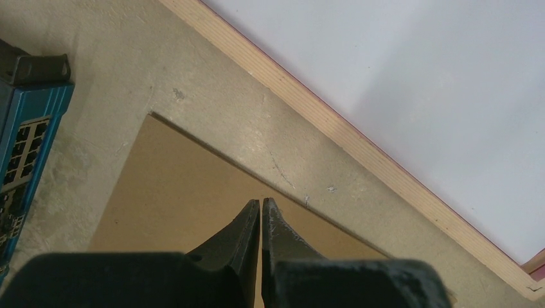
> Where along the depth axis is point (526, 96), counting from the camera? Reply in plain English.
The estimated depth of point (526, 96) from the camera is 0.178 m.
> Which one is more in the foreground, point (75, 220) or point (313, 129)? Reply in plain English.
Comparing point (75, 220) and point (313, 129), the smaller distance from the camera belongs to point (313, 129).
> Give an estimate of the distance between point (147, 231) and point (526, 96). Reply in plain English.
As the crow flies, point (147, 231) to point (526, 96) is 0.307 m.
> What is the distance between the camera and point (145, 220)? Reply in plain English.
The photo places point (145, 220) at a depth of 0.243 m.
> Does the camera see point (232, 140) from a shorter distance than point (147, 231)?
Yes
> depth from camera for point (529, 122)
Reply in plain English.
Point (529, 122) has a depth from the camera of 0.183 m.
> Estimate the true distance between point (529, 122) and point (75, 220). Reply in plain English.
Point (529, 122) and point (75, 220) sit about 0.371 m from each other.
